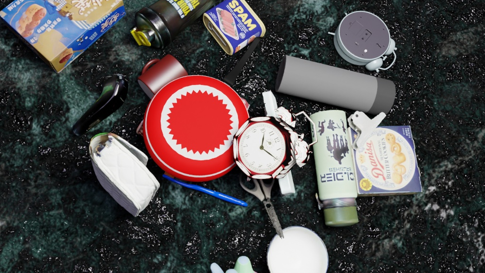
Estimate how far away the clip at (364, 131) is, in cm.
91.2
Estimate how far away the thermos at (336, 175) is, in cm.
90.2
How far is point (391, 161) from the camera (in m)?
0.914
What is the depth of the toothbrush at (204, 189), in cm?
88.7
